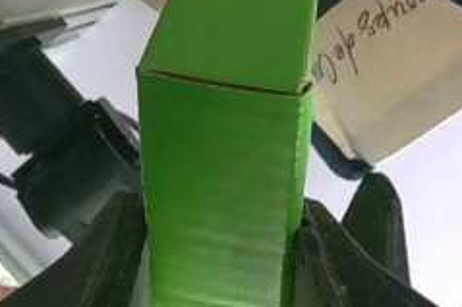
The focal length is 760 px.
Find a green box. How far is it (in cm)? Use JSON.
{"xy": [227, 56], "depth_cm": 11.2}
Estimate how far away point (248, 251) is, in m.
0.125
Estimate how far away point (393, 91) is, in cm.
49.3
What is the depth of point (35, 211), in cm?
50.7
